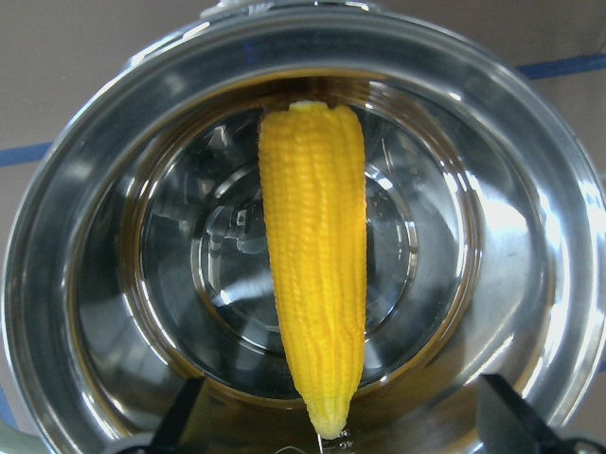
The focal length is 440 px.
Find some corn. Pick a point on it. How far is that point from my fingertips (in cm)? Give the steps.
Where the fingertips would meet: pixel (339, 385), depth ≈ 16.0 cm
Corn: pixel (310, 142), depth ≈ 18.6 cm
Forward = object depth - fingertip depth = 18.6 - 16.0 = 2.6 cm
Right of the fingertips ≈ -1.1 cm
Down from the fingertips ≈ -9.4 cm
Distance = √(forward² + right² + down²) = √(2.6² + (-1.1)² + (-9.4)²) = 9.8 cm
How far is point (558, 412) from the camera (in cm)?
19.4
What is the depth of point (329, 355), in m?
0.213
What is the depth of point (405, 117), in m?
0.222
